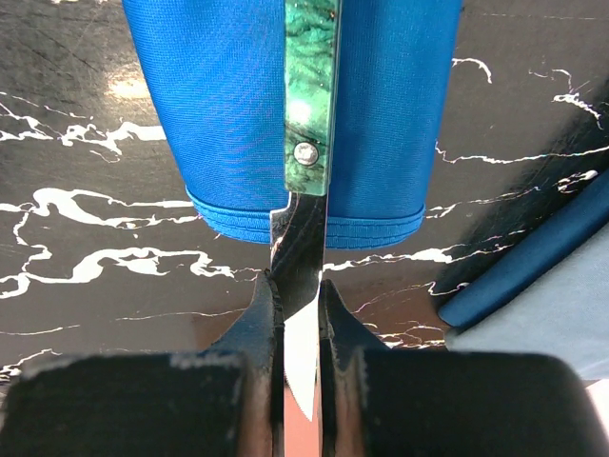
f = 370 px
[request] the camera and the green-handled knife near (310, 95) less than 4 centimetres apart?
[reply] no
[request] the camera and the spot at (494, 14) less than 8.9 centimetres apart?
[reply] no
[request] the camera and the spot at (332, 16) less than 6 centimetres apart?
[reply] no
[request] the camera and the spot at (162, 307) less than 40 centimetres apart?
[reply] yes
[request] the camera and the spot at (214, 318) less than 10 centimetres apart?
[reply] no
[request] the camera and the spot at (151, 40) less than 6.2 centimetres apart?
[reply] no
